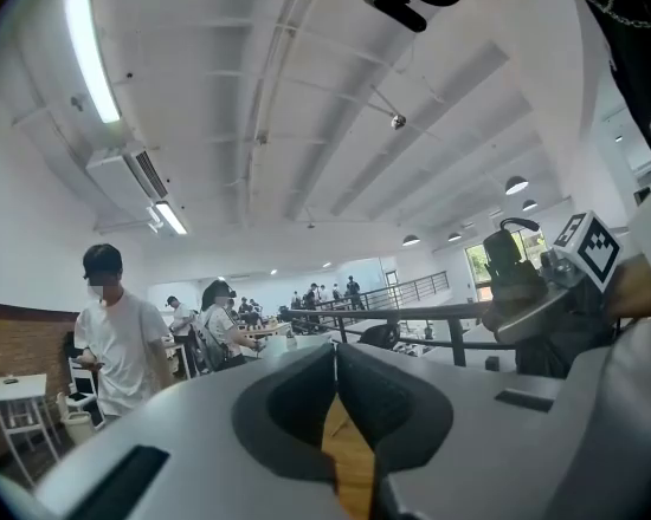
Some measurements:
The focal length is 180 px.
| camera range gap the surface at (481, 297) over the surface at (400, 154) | 2.8 m |
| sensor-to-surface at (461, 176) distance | 3.6 m |
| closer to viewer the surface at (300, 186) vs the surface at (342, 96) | The surface at (342, 96) |
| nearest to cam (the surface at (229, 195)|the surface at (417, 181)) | The surface at (229, 195) |
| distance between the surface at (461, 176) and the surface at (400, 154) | 2.3 m |
